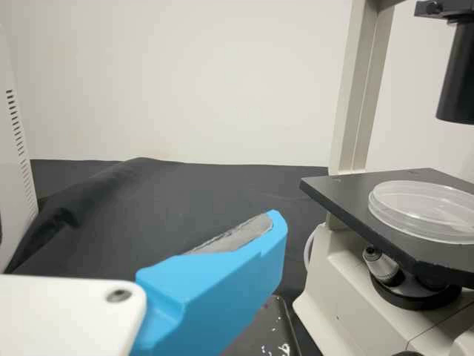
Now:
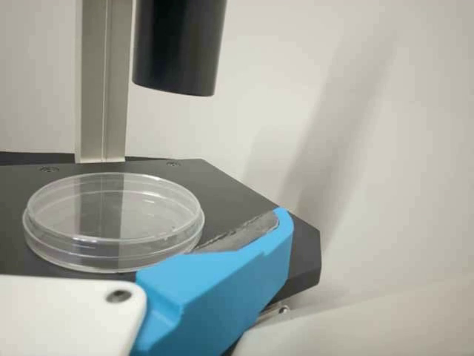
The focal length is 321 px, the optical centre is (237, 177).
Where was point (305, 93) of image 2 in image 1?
out of view
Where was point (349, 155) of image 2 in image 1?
out of view
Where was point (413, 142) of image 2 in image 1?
out of view
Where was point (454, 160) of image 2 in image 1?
out of view
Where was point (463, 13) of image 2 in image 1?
out of view
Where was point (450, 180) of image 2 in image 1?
out of view
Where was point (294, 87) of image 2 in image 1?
out of view
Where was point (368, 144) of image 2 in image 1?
out of view
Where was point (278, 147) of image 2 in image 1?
out of view
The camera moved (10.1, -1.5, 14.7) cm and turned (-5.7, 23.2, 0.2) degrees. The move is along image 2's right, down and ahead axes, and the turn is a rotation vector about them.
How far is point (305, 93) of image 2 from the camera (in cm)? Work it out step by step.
Match in image 1: out of view, so can't triangulate
Depth ≈ 46.5 cm
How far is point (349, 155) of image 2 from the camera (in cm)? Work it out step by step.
Match in image 1: out of view, so can't triangulate
Depth ≈ 44.4 cm
